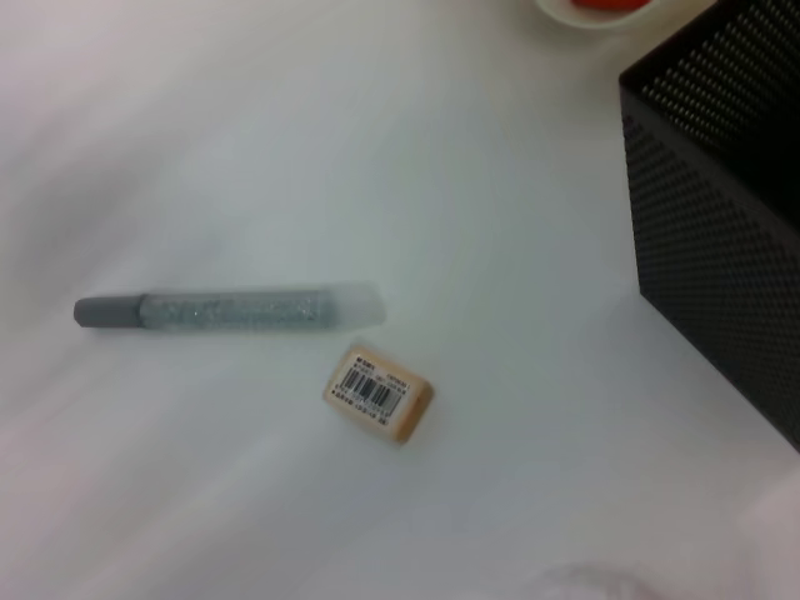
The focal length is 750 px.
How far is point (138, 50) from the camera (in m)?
0.379
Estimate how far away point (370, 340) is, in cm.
27.6
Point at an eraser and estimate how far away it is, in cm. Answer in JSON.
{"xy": [370, 388], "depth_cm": 25.6}
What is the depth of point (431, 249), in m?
0.283
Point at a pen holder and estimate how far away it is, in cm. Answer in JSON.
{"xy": [713, 99], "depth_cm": 18.3}
